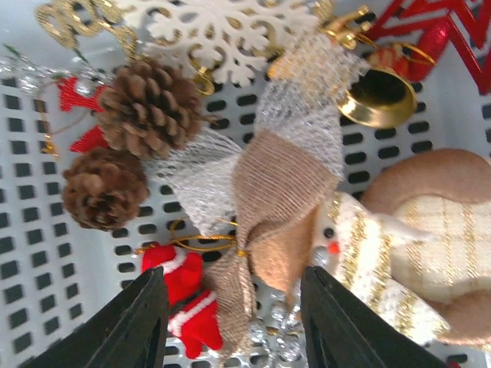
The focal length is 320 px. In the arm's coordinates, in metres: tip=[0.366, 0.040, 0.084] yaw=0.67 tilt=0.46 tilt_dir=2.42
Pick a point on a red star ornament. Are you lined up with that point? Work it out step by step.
Red star ornament: pixel (434, 15)
Where the gripper would land: (243, 248)
Error right in the picture ≈ 0.077 m
Error up in the picture ≈ 0.094 m
Picture right, in the arm's axes = (cos(yaw), sin(yaw)) = (cos(0.67), sin(0.67)) = (0.784, 0.621)
Picture up, in the arm's axes = (-sin(yaw), cos(yaw)) = (-0.621, 0.784)
Move = error right × picture right + error up × picture up = 0.077 × (0.784, 0.621) + 0.094 × (-0.621, 0.784) = (0.002, 0.122) m
New position = tip + move = (0.366, 0.040) + (0.002, 0.122) = (0.368, 0.162) m
Distance to move = √(0.002² + 0.122²) = 0.122 m
Lined up (within 0.02 m)? 0.122 ≥ 0.02, so no
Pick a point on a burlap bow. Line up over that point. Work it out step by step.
Burlap bow: pixel (270, 197)
Where the gripper would land: (243, 248)
Error right in the picture ≈ 0.012 m
Error up in the picture ≈ 0.023 m
Picture right, in the arm's axes = (cos(yaw), sin(yaw)) = (cos(0.67), sin(0.67)) = (0.784, 0.621)
Picture up, in the arm's axes = (-sin(yaw), cos(yaw)) = (-0.621, 0.784)
Move = error right × picture right + error up × picture up = 0.012 × (0.784, 0.621) + 0.023 × (-0.621, 0.784) = (-0.005, 0.025) m
New position = tip + move = (0.366, 0.040) + (-0.005, 0.025) = (0.361, 0.065) m
Distance to move = √((-0.005)² + 0.025²) = 0.025 m
Lined up to begin with (within 0.02 m)? 0.025 ≥ 0.02, so no
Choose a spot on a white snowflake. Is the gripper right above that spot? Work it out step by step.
White snowflake: pixel (213, 12)
Where the gripper would land: (243, 248)
Error right in the picture ≈ -0.011 m
Error up in the picture ≈ 0.099 m
Picture right, in the arm's axes = (cos(yaw), sin(yaw)) = (cos(0.67), sin(0.67)) = (0.784, 0.621)
Picture up, in the arm's axes = (-sin(yaw), cos(yaw)) = (-0.621, 0.784)
Move = error right × picture right + error up × picture up = -0.011 × (0.784, 0.621) + 0.099 × (-0.621, 0.784) = (-0.070, 0.071) m
New position = tip + move = (0.366, 0.040) + (-0.070, 0.071) = (0.296, 0.111) m
Distance to move = √((-0.070)² + 0.071²) = 0.100 m
Lined up (within 0.02 m)? 0.100 ≥ 0.02, so no
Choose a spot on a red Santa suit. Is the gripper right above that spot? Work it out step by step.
Red Santa suit: pixel (188, 302)
Where the gripper would land: (243, 248)
Error right in the picture ≈ -0.026 m
Error up in the picture ≈ -0.027 m
Picture right, in the arm's axes = (cos(yaw), sin(yaw)) = (cos(0.67), sin(0.67)) = (0.784, 0.621)
Picture up, in the arm's axes = (-sin(yaw), cos(yaw)) = (-0.621, 0.784)
Move = error right × picture right + error up × picture up = -0.026 × (0.784, 0.621) + (-0.027) × (-0.621, 0.784) = (-0.004, -0.037) m
New position = tip + move = (0.366, 0.040) + (-0.004, -0.037) = (0.362, 0.003) m
Distance to move = √((-0.004)² + (-0.037)²) = 0.037 m
Lined up (within 0.02 m)? 0.037 ≥ 0.02, so no
